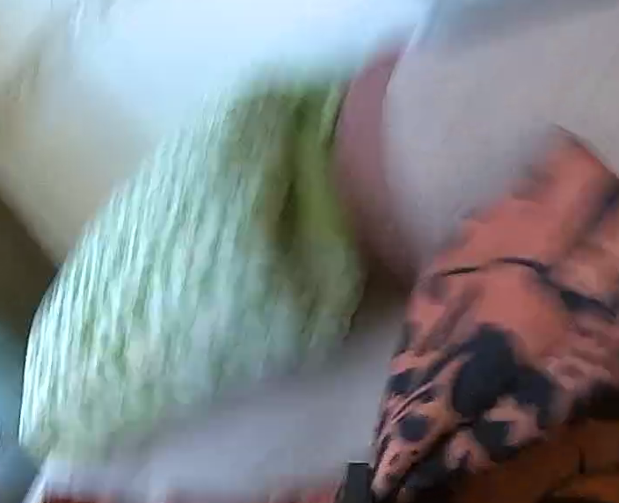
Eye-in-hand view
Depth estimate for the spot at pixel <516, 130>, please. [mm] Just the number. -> 451
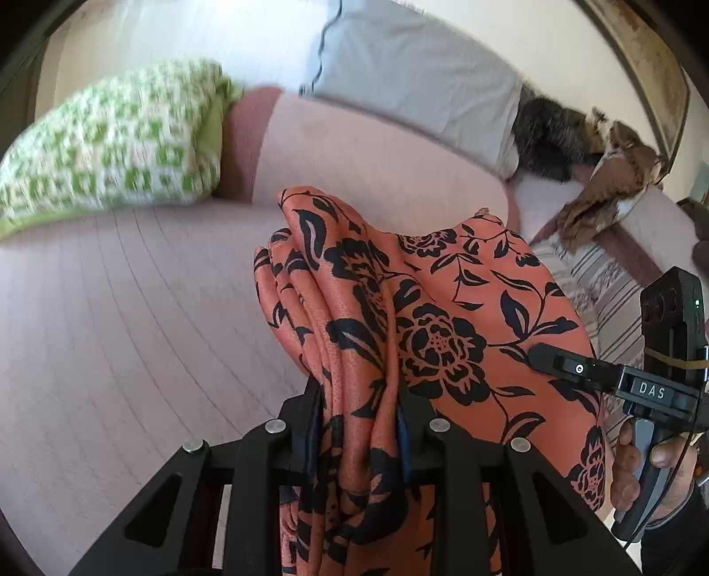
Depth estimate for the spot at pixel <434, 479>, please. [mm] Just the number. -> 65
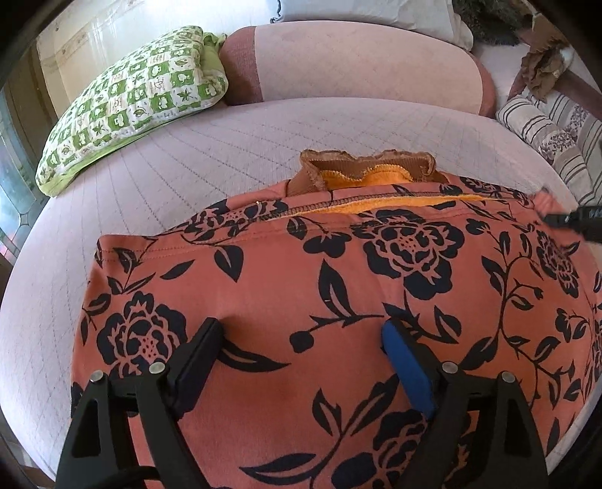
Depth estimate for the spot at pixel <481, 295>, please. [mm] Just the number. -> 105
